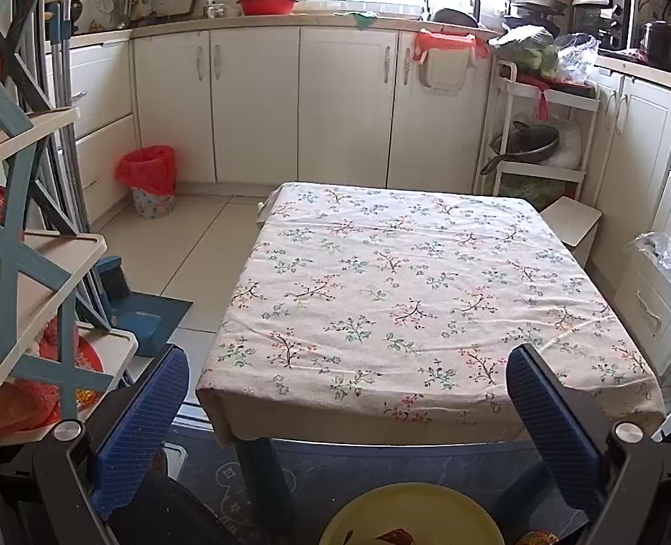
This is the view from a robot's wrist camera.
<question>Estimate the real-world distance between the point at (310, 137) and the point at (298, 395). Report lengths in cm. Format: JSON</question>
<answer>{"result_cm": 132.6}</answer>
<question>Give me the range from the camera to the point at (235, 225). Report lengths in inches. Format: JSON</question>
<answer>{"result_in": 58.8}</answer>
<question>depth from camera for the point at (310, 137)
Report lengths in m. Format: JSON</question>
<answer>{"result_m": 1.504}</answer>
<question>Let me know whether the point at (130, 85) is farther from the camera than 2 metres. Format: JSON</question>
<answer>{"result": false}</answer>
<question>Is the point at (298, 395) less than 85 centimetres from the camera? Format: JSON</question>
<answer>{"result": true}</answer>
